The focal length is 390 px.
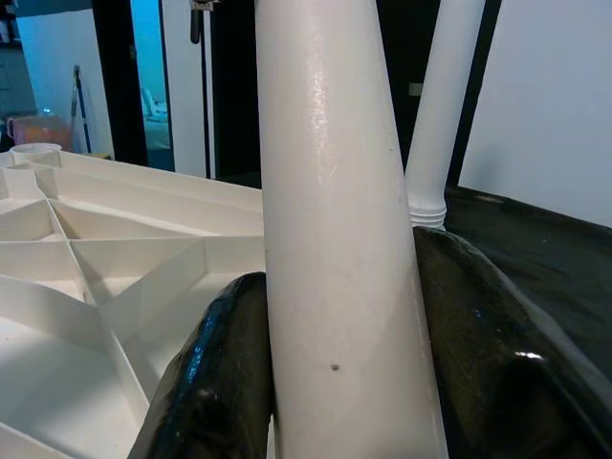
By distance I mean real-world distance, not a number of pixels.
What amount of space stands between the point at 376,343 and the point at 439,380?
14 millimetres

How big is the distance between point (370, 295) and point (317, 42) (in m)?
0.056

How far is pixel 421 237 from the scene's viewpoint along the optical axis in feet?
0.280

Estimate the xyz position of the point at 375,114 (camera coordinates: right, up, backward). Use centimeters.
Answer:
(1.5, 2.4, -8.5)

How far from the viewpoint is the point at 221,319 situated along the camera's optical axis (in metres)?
0.070

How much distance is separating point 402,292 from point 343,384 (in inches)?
0.81

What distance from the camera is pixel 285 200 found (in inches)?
3.20

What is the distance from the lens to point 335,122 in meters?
0.081

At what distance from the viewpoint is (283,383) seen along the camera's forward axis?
0.074 meters

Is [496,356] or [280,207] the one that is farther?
[280,207]

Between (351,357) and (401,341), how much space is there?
1.0cm

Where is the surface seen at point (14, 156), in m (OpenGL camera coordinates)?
(-0.287, 0.068, -0.380)

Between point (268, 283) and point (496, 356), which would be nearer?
point (496, 356)

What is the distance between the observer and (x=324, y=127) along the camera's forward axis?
0.264 ft

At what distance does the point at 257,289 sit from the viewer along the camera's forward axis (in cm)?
8.2

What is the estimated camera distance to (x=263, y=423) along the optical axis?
7.0 cm

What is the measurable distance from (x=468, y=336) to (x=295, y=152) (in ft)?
0.157

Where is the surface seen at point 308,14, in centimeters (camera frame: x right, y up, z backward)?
(0.0, 4.7, -8.7)

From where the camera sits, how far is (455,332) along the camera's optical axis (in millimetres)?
65
